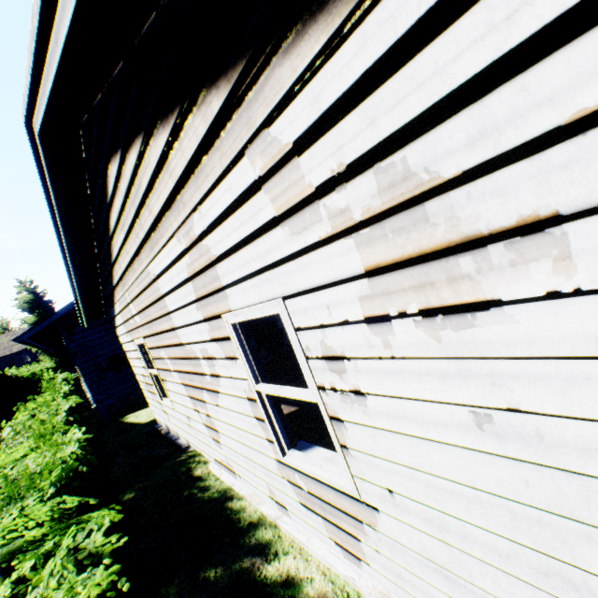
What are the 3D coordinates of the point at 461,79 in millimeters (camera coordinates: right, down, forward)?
(519, -701, 957)

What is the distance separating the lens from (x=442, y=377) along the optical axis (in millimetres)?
1373

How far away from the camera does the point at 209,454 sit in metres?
5.28

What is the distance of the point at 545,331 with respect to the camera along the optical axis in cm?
102

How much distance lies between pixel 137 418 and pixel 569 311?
12777mm

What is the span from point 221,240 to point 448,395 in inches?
75.0

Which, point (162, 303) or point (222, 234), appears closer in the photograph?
point (222, 234)

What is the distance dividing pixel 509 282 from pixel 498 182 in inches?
13.5

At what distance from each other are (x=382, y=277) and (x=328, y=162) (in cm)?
61

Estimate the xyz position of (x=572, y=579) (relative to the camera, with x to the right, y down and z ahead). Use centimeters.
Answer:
(115, 118, 125)

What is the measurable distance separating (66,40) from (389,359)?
285 centimetres

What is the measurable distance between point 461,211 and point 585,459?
3.25 feet

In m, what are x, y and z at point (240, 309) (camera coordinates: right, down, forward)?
(-0.50, 0.09, 2.55)

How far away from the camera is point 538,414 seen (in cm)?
113

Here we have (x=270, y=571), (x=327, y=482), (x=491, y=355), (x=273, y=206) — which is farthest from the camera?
(x=270, y=571)

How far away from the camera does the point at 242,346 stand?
2.84 m

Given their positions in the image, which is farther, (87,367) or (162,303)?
(87,367)

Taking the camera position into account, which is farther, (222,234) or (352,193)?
(222,234)

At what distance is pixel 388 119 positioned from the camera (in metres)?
1.16

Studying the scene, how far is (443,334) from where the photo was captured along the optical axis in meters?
1.30

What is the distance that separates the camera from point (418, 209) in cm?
120

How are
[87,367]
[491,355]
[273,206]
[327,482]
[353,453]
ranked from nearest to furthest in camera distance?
[491,355], [273,206], [353,453], [327,482], [87,367]

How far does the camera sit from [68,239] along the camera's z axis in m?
5.61
